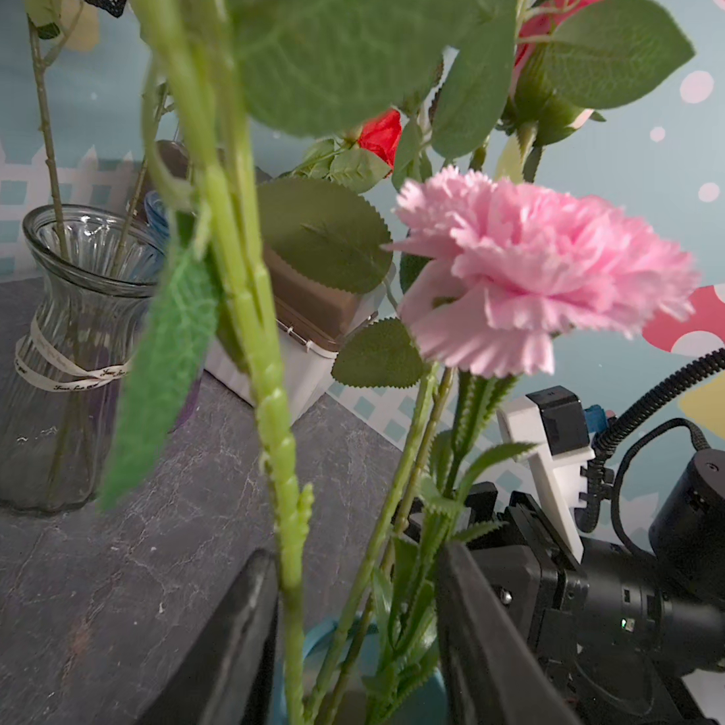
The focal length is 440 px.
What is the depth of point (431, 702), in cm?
17.6
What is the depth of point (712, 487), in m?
0.24
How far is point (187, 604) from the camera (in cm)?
35.6
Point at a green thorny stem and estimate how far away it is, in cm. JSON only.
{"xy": [402, 480], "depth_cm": 15.5}
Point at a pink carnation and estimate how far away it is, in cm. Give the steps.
Position in the image: (542, 263)
Edge pixels: (521, 373), (558, 192)
Size in the image = sqrt((558 - 521)**2 + (373 - 192)**2) = 185 px
Physical size ~ 3.8 cm
Distance from the camera = focal length * physical size / size in the image = 440 * 3.8 / 185 = 9.0 cm
